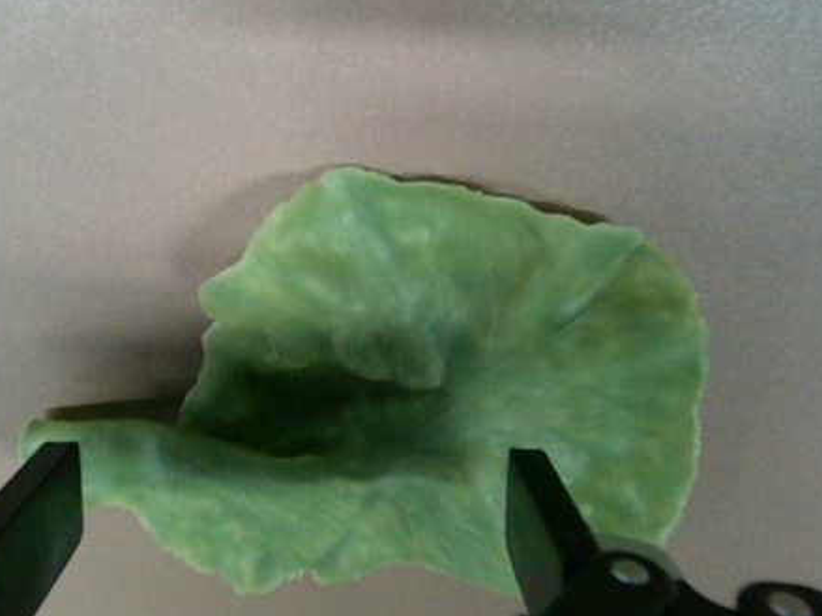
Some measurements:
Q1. Up-down offset from the TCP line to the leaf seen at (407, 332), per the wrist camera?
A1. 1.5 inches up

Q2. Camera view: the leaf left or right of the gripper?
A2. Right

Q3. Where along the depth axis is the leaf, counting from the camera?
A3. 5.9 inches

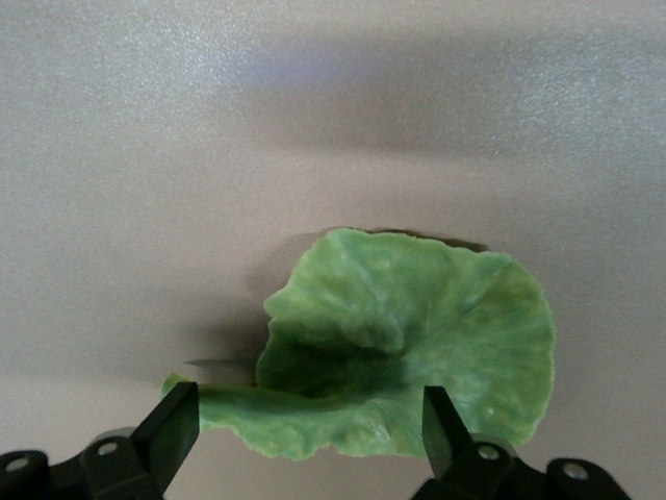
Q4. Up-down offset from the TCP line to the leaf seen at (385, 315), per the wrist camera?
A4. 1.6 inches up

Q5. Camera view: the leaf seen at (385, 315) left or right of the gripper?
A5. Right

Q6. Where along the depth axis is the leaf seen at (385, 315), counting from the camera?
A6. 5.9 inches

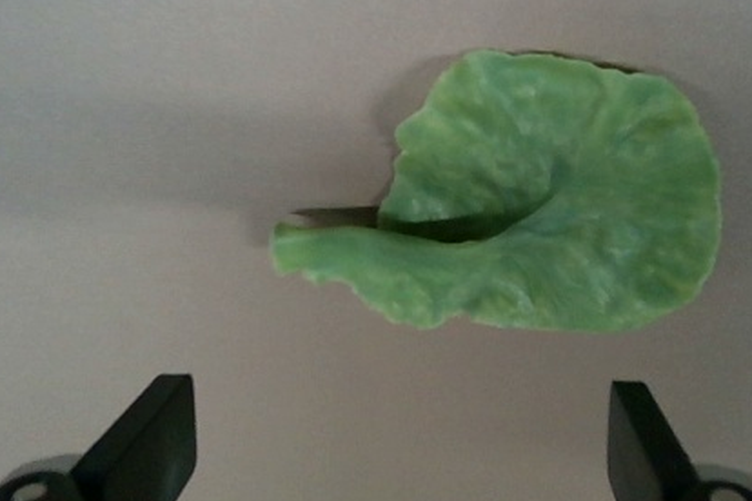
Q7. Up-down offset from the TCP line to the leaf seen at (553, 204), per the wrist camera?
A7. 1.4 inches up

Q8. Camera view: the leaf left or right of the gripper?
A8. Right

Q9. Where along the depth axis is the leaf, counting from the camera?
A9. 9.5 inches

